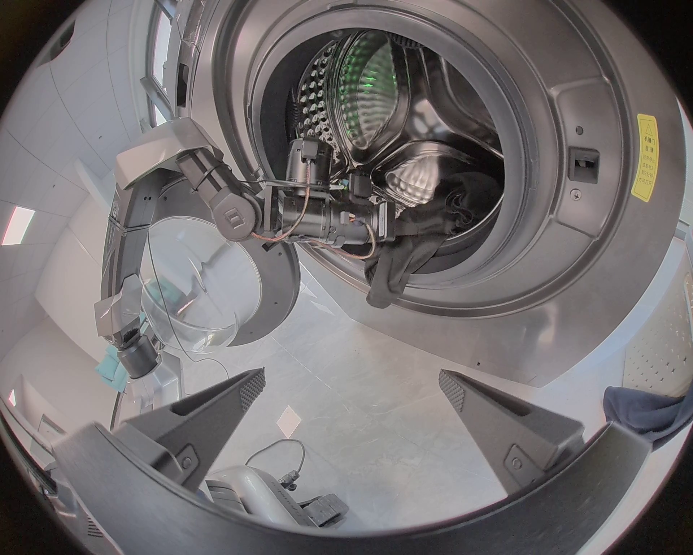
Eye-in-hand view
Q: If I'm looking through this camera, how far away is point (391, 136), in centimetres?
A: Approximately 36.7 centimetres
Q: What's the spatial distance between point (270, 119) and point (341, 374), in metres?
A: Approximately 0.627 metres
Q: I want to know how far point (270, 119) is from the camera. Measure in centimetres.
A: Approximately 18.0 centimetres
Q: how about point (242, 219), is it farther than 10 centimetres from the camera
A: Yes
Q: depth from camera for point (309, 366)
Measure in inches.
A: Approximately 24.6 inches
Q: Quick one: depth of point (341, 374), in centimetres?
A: Approximately 54.9 centimetres
